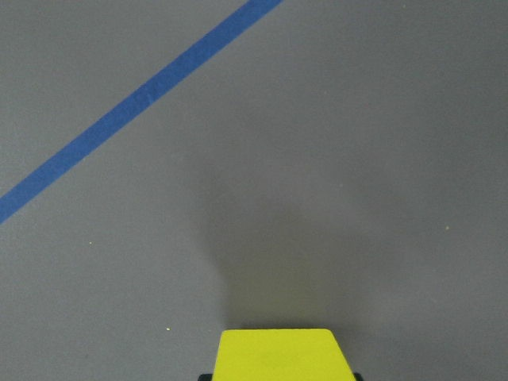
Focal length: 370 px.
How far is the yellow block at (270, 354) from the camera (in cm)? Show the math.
True span: about 4.8 cm
Edges: (217, 354), (342, 354)
Span in the image = 342 - 217 = 125 px
Distance from the camera = focal length * true span / span in the image = 370 * 4.8 / 125 = 14.2 cm
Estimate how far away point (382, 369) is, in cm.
17.1
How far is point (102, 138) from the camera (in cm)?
17.3
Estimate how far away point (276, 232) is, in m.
0.172
